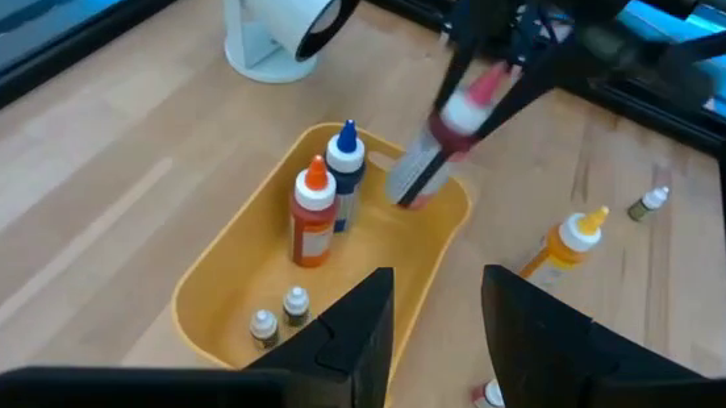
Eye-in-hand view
Order the point at (314, 348) and the point at (501, 283) by distance to the camera: which is closest?
the point at (314, 348)

What depth does the camera see the point at (581, 340) at? Measure in inches.
roughly 2.5 in

Seen from the camera, which is farther off, the point at (501, 348) or the point at (680, 329)?
the point at (680, 329)

what's the real distance the point at (314, 348) to the point at (581, 340)
Measure in inches.
roughly 1.6 in

How long would a straight line from the point at (501, 348) to the point at (130, 225) be? Measure in inches.
roughly 13.6 in

From this vantage point, how far off is the point at (130, 225)? Measure in inches.
roughly 14.0 in

What's the camera depth reading for the point at (144, 195)? Measure in inches.
roughly 14.7 in

